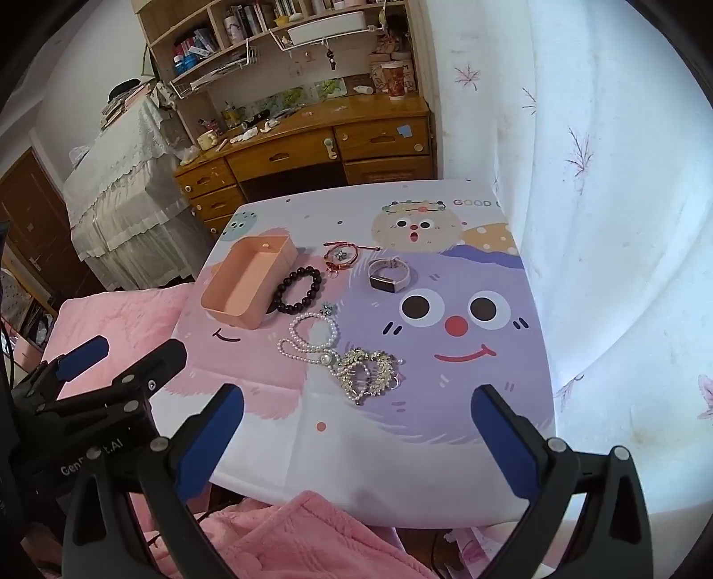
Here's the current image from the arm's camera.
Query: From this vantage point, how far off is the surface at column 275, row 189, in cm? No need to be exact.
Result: 127 cm.
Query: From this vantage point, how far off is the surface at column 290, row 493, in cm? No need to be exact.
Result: 28 cm.
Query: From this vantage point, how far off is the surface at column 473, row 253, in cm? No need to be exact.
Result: 43 cm.
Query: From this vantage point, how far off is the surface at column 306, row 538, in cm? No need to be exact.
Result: 18 cm.
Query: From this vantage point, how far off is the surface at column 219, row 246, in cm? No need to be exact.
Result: 61 cm.
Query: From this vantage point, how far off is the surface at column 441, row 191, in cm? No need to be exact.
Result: 55 cm.
